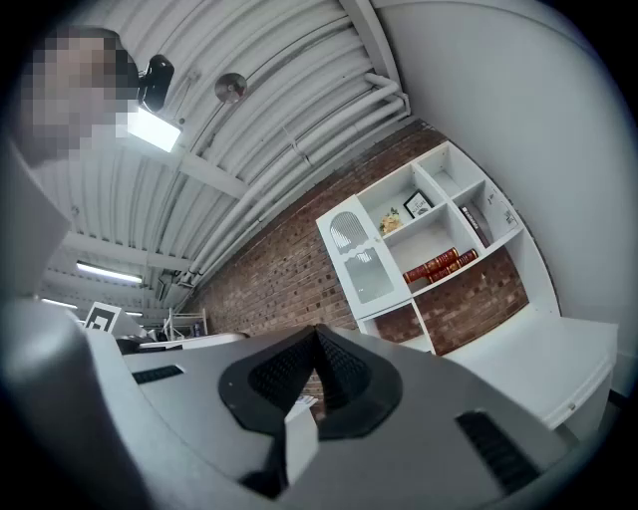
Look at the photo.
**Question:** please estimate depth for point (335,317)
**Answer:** about 1086 millimetres

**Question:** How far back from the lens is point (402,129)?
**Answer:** about 1092 millimetres

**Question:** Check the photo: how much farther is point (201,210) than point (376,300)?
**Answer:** about 967 millimetres

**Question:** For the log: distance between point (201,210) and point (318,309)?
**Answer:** about 1903 millimetres

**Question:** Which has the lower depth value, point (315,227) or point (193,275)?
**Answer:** point (315,227)

